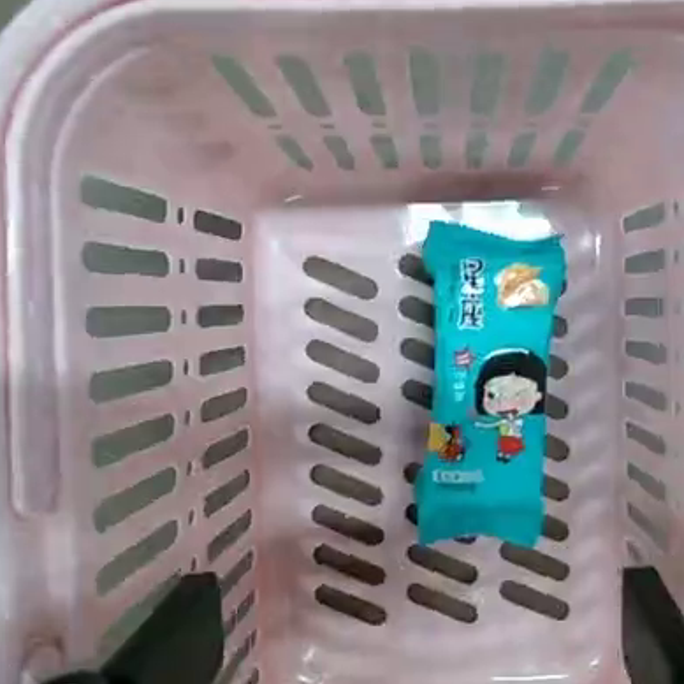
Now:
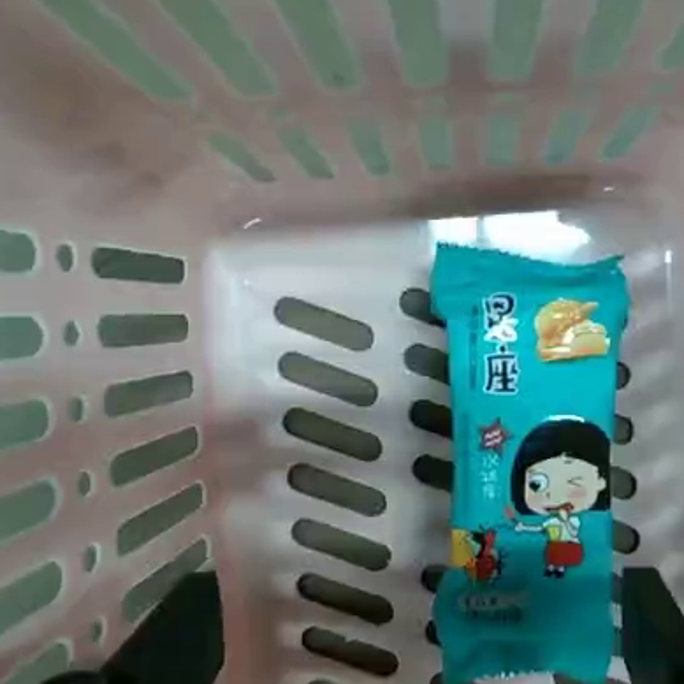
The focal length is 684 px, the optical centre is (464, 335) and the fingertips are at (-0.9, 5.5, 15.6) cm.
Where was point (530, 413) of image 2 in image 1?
[490, 343]
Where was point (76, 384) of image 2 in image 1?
[184, 301]
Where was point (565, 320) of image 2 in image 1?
[518, 279]
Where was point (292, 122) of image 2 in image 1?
[337, 133]
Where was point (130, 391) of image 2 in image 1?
[211, 312]
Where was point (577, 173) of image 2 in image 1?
[531, 176]
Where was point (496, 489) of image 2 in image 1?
[464, 395]
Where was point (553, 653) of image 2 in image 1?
[498, 519]
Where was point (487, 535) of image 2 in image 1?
[456, 428]
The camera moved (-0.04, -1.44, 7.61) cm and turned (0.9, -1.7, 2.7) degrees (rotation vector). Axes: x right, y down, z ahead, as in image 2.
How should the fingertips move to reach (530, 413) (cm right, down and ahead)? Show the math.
In image 1: (490, 343)
Lens distortion: small
With the camera's turn undone = (490, 343) rotated by (-0.9, 1.7, -2.7) degrees = (511, 352)
Disparity in y = 352 - 413 = -61 px
Pixels from centre = 352 - 335 = 17 px
Depth = (focal length * move down - pixels from centre * move ahead) / disparity = (684 * (-1.44) - 17 * 7.61) / (-61) = (-984.96 - 129.37) / (-61) = -1114.33 / (-61) = 18.3 cm
Right of the camera = (x - centre x) * depth / focal length = (530 - 464) * 18.3 / 684 = 1.8 cm
Down from the camera = (y - centre y) * depth / focal length = (413 - 335) * 18.3 / 684 = 2.1 cm
Offset = (right, down, depth) - fingertips = (1.8, 2.1, 18.3) - (-0.9, 5.5, 15.6) = (2.7, -3.4, 2.7) cm
Between the fingers? no
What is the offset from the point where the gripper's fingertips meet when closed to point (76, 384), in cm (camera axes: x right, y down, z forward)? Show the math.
In image 1: (184, 301)
Lens distortion: small
With the camera's turn undone = (184, 301) rotated by (-0.9, 1.7, -2.7) degrees = (207, 325)
Disparity in x = 207 - 76 = 131 px
Pixels from centre = 207 - 464 = -257 px
Depth = (focal length * move right - pixels from centre * move ahead) / disparity = (684 * (-0.04) - (-257) * 7.61) / 131 = (-27.36 - (-1955.77)) / 131 = 1928.41 / 131 = 14.7 cm
Right of the camera = (x - centre x) * depth / focal length = (76 - 464) * 14.7 / 684 = -8.3 cm
Down from the camera = (y - centre y) * depth / focal length = (384 - 335) * 14.7 / 684 = 1.1 cm
Offset = (right, down, depth) - fingertips = (-8.3, 1.1, 14.7) - (-0.9, 5.5, 15.6) = (-7.4, -4.4, -0.9) cm
Between the fingers? no
